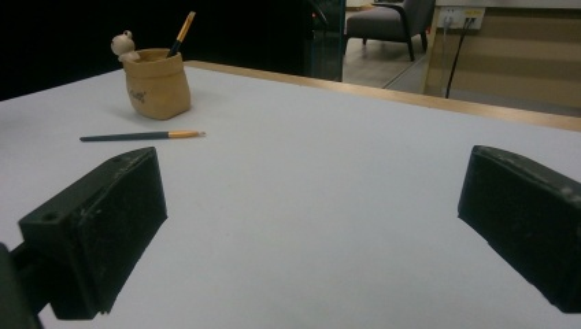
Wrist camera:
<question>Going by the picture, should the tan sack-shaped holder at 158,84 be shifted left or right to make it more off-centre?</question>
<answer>Left</answer>
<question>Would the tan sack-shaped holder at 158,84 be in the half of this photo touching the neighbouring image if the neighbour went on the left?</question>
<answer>Yes</answer>
